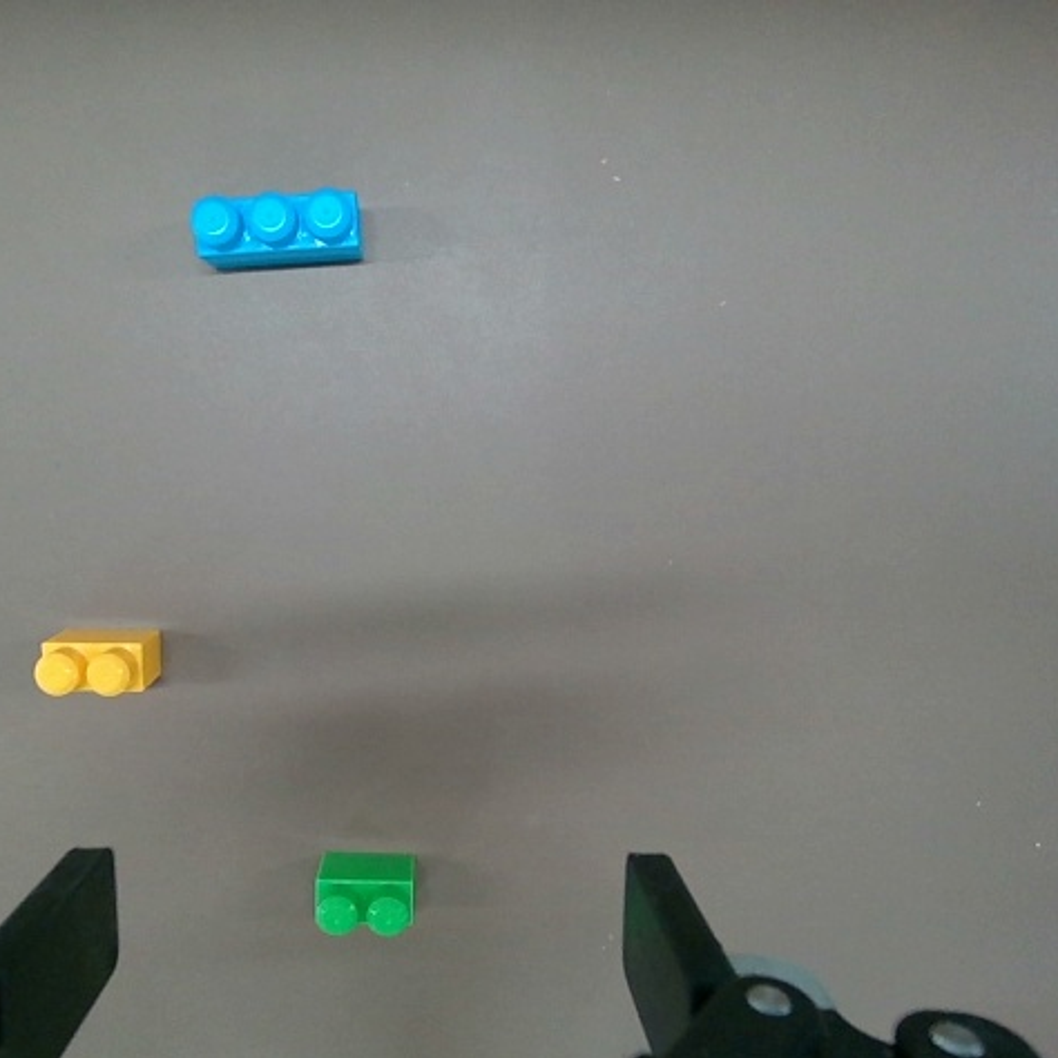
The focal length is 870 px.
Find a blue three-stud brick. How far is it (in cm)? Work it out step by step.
Location: (271, 228)
Opposite edges: (195, 234), (360, 224)
Apparent size = √((360 − 195)² + (234 − 224)²) = 165 px
Physical size ≈ 9.4 cm
Depth = focal length × physical size / apparent size = 870 × 9.4 / 165 = 49.6 cm
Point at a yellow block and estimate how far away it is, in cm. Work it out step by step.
Location: (81, 659)
Opposite edges: (39, 662), (159, 662)
Apparent size = 159 − 39 = 120 px
Physical size ≈ 7.1 cm
Depth = focal length × physical size / apparent size = 870 × 7.1 / 120 = 51.5 cm
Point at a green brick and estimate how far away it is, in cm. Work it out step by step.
Location: (360, 887)
Opposite edges: (315, 895), (414, 895)
Apparent size = 414 − 315 = 99 px
Physical size ≈ 6.3 cm
Depth = focal length × physical size / apparent size = 870 × 6.3 / 99 = 55.4 cm
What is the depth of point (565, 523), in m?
0.563
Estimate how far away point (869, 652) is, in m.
0.577
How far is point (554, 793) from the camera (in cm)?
59.0
